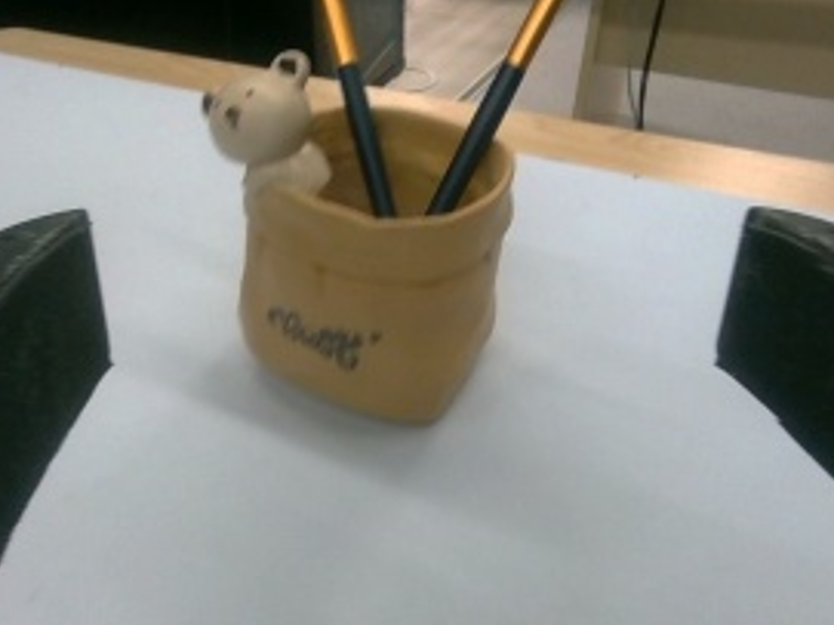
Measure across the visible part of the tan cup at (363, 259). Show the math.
Actual size ≈ 7.3 cm
Endpoints: (246, 241), (492, 280)
Size in the image = √((492 − 246)² + (280 − 241)²) = 249 px
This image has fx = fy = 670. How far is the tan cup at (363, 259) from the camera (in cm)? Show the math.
Depth = focal length × actual size / size in the image = 670 × 7.3 / 249 = 19.6 cm
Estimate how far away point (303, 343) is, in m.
0.202
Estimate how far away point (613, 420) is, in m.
0.211
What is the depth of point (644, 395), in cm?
21.9
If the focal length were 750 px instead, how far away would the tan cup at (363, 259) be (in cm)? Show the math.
Depth = focal length × actual size / size in the image = 750 × 7.3 / 249 = 22.0 cm
